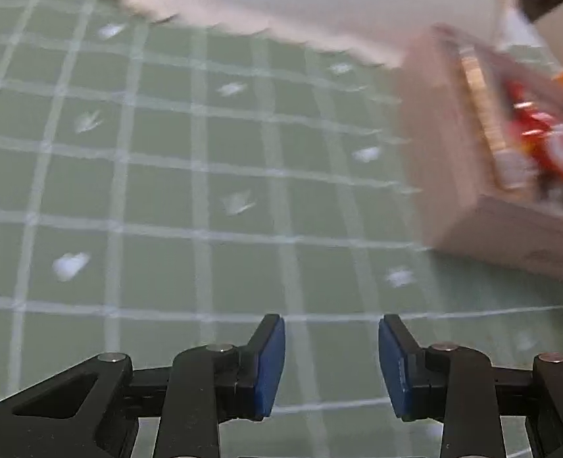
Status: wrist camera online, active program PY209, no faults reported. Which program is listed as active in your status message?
The active program is PY209.
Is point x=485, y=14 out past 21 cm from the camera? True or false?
true
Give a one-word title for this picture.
Gripper
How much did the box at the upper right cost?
I can't tell the box's price from the photo.
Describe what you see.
Two dark gripper fingers with blue tips reach over a green surface patterned with pale grid lines and small marks, with a pinkish box holding some items at the upper right.
